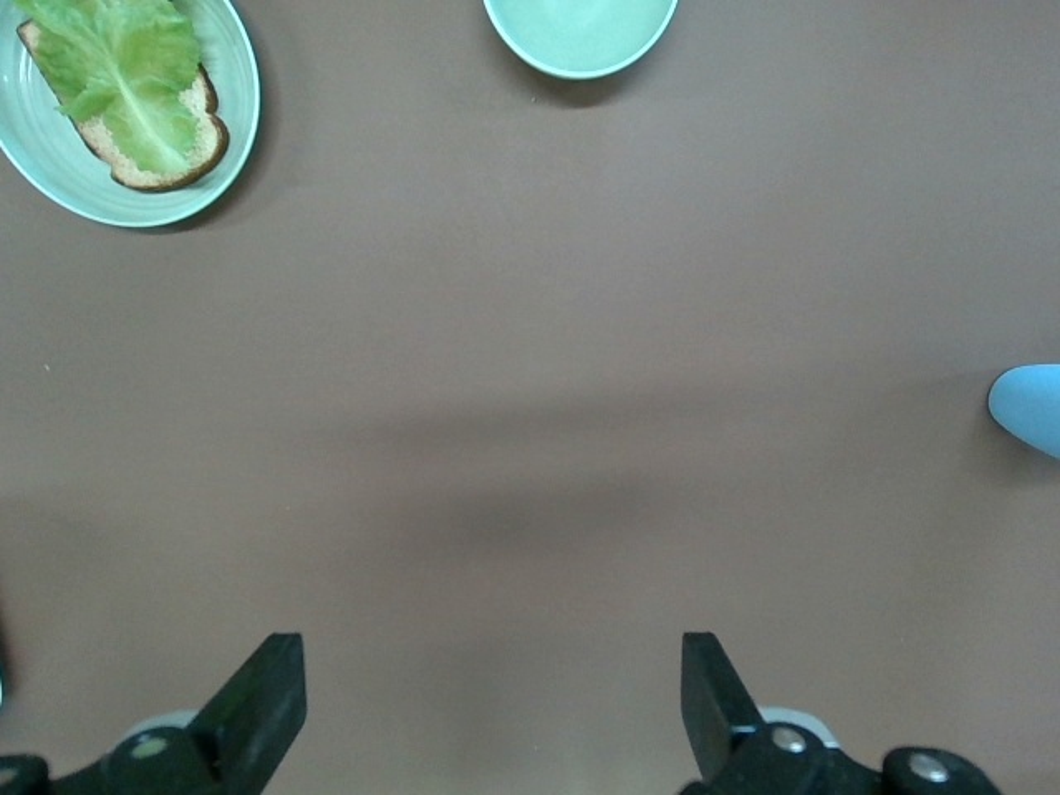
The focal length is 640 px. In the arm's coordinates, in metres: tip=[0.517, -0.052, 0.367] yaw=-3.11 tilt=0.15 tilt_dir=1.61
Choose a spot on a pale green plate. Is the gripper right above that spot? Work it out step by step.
Pale green plate: at (575, 40)
Going straight down, the gripper lands at: (521, 372)
Error right in the picture ≈ 0.045 m
Error up in the picture ≈ 0.246 m
Picture right, in the arm's axes = (cos(yaw), sin(yaw)) = (cos(-3.11), sin(-3.11)) = (-1.000, -0.032)
Picture up, in the arm's axes = (-sin(yaw), cos(yaw)) = (0.032, -1.000)
Move = error right * picture right + error up * picture up = 0.045 * (-1.000, -0.032) + 0.246 * (0.032, -1.000) = (-0.037, -0.247) m
Goal = tip + move = (0.517, -0.052) + (-0.037, -0.247) = (0.480, -0.299) m
Length of the move = sqrt((-0.037)^2 + (-0.247)^2) = 0.250 m
Lined up (within 0.02 m)? 0.250 >= 0.02, so no
